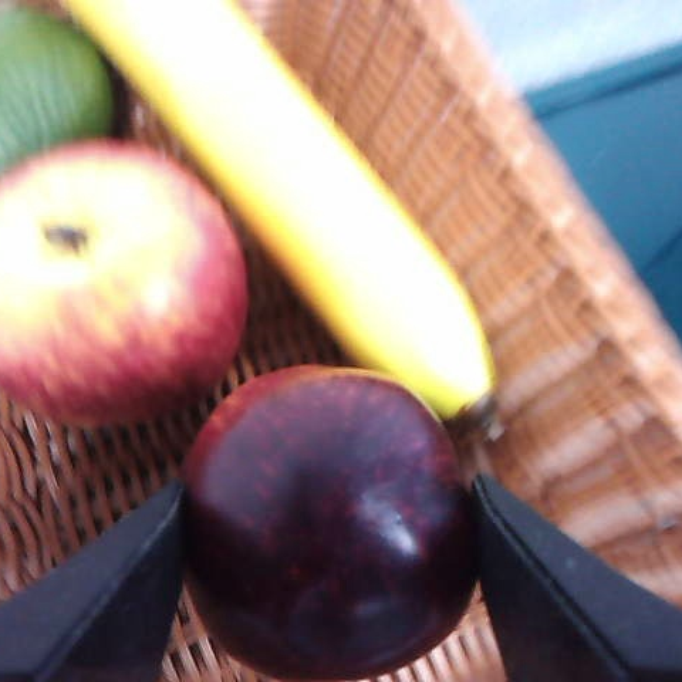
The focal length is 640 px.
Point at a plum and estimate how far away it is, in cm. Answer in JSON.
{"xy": [323, 540], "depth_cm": 9.8}
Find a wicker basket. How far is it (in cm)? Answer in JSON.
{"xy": [577, 327], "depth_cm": 15.9}
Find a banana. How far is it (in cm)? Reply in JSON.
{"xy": [294, 183], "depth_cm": 17.5}
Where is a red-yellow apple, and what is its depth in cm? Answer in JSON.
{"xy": [94, 279], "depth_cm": 13.9}
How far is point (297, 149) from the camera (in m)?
0.178
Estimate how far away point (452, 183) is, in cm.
18.7
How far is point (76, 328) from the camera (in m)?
0.137
